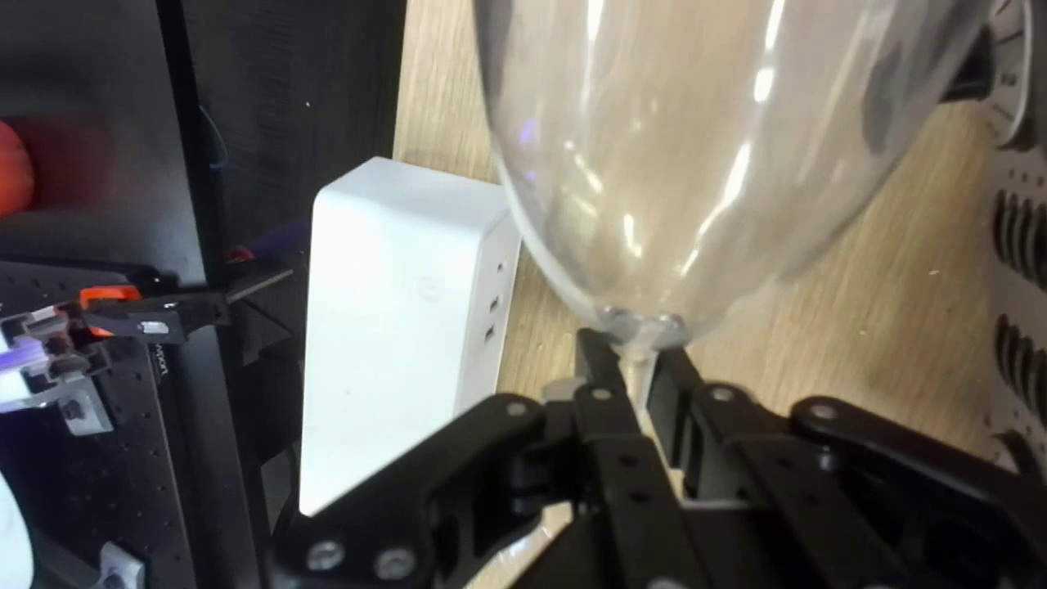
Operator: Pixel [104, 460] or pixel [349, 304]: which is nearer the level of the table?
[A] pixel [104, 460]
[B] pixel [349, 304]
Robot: [A] pixel [104, 460]
